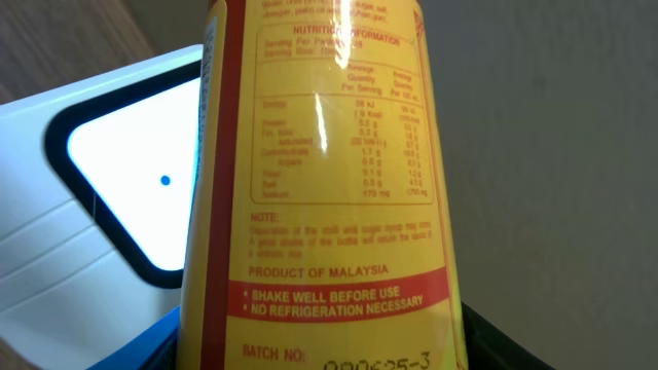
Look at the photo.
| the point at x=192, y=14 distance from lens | 0.21 meters |
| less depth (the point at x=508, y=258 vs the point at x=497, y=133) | the point at x=497, y=133 |
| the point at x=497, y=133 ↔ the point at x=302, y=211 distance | 0.16 meters |
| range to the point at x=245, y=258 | 0.06 meters |
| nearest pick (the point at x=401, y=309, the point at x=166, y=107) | the point at x=401, y=309 |
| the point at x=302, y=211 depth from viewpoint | 0.06 meters |
